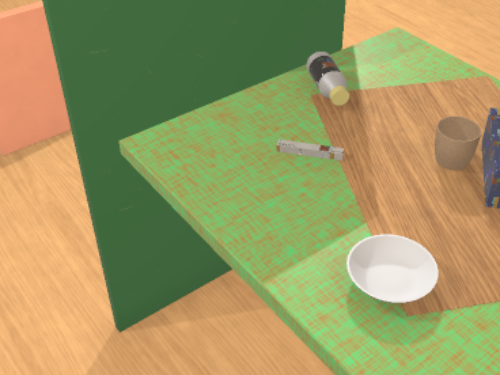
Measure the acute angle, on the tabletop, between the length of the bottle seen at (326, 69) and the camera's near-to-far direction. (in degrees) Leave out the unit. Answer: 13
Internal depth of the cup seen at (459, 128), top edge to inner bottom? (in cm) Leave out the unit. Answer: 5.3
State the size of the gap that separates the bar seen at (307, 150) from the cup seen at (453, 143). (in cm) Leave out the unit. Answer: 13.3
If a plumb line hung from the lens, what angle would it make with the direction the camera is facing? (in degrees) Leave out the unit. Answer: 49
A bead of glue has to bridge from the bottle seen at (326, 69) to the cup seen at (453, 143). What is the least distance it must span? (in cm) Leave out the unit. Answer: 16.7
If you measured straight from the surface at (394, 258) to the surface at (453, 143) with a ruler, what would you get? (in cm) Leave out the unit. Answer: 20.9
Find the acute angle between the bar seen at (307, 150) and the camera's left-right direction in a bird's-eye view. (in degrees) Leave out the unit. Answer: 14
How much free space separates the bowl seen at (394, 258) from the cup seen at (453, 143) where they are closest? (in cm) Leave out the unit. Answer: 18.0
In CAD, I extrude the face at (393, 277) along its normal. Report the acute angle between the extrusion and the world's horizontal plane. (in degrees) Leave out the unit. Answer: 90
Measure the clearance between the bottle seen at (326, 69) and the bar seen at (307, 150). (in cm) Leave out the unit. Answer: 11.1
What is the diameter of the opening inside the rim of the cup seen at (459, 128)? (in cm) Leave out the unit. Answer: 5.9
